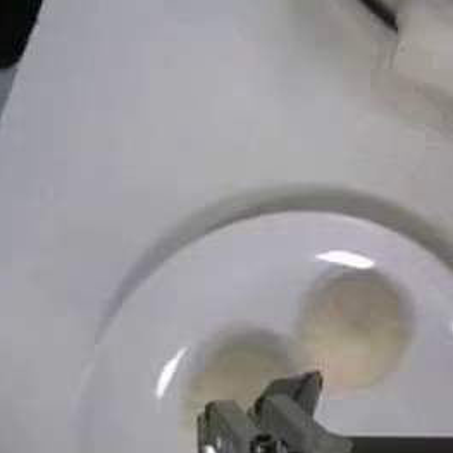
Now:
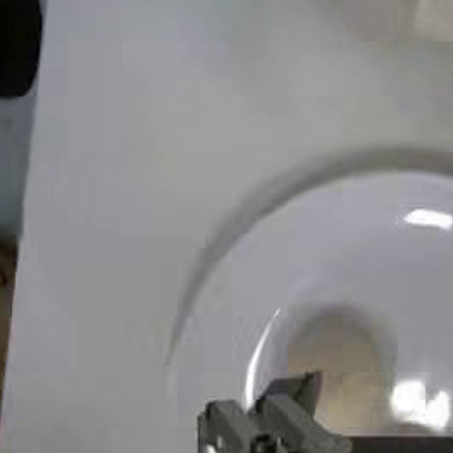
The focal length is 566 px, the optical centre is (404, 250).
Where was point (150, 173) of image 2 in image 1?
[106, 173]
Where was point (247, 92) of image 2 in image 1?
[213, 116]
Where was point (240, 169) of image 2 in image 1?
[192, 186]
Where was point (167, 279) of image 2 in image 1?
[101, 277]
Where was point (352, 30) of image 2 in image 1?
[323, 78]
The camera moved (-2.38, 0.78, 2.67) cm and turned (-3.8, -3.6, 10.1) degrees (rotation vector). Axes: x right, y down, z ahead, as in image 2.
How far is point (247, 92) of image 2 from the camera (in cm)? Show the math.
Same point in image 1: (213, 116)
Lens distortion: small
With the camera's turn undone = (213, 116) rotated by (3.8, 3.6, -10.1) degrees = (225, 112)
Parallax in x = 225 - 247 = -22 px
Pixels from centre = 225 - 404 = -179 px
Depth = (focal length · move right - pixels from centre · move ahead) / parallax = (566 · (-2.38) - (-179) · 2.67) / (-22) = (-1347.08 - (-477.93)) / (-22) = -869.15 / (-22) = 39.5 cm
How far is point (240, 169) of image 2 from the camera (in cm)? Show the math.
Same point in image 1: (192, 186)
Lens distortion: small
With the camera's turn undone = (192, 186) rotated by (3.8, 3.6, -10.1) degrees = (219, 184)
Parallax in x = 219 - 240 = -21 px
Pixels from centre = 219 - 404 = -185 px
Depth = (focal length · move right - pixels from centre · move ahead) / parallax = (566 · (-2.38) - (-185) · 2.67) / (-21) = (-1347.08 - (-493.95)) / (-21) = -853.13 / (-21) = 40.6 cm
